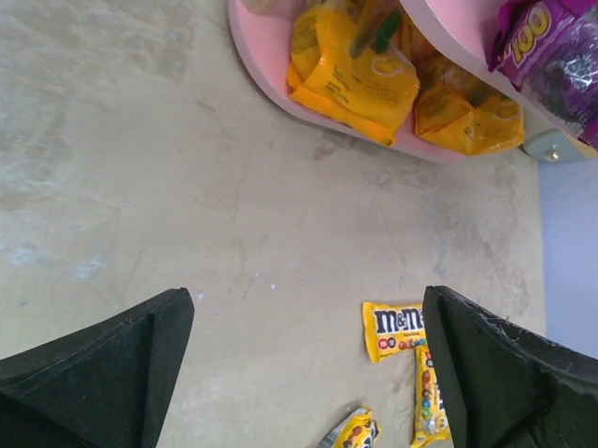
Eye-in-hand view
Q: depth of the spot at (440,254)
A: The camera is 54.5 centimetres from the spot at (440,254).
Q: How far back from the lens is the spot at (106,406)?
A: 9.4 centimetres from the camera.
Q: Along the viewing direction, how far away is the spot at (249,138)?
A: Roughly 38.0 centimetres from the viewpoint.
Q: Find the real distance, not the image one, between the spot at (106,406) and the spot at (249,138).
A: Roughly 31.0 centimetres in a straight line.
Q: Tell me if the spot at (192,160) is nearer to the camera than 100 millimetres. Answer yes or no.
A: No
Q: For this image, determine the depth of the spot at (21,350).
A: Roughly 26.8 centimetres.
